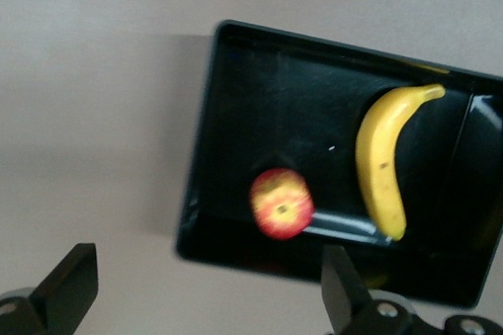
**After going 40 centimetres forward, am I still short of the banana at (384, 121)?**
No.

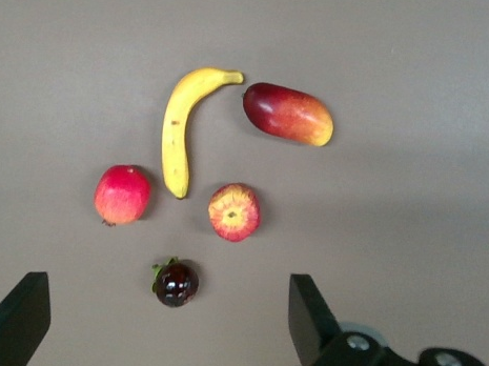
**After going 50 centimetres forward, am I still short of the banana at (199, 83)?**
No.

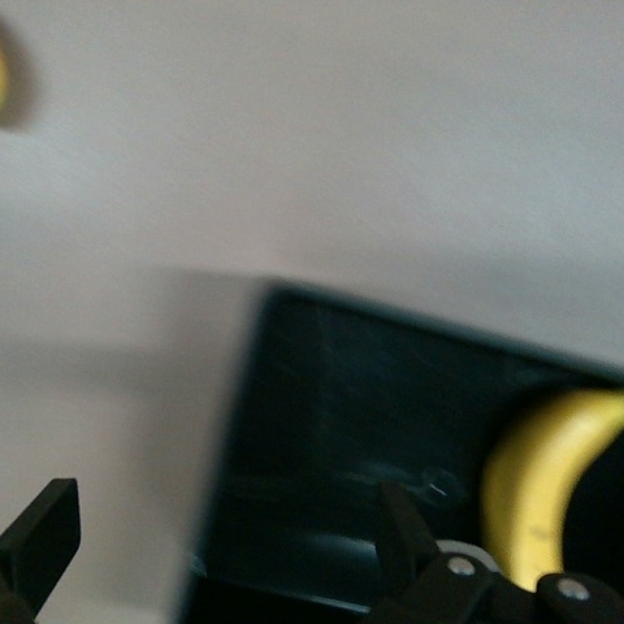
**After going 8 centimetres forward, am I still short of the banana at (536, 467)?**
Yes.

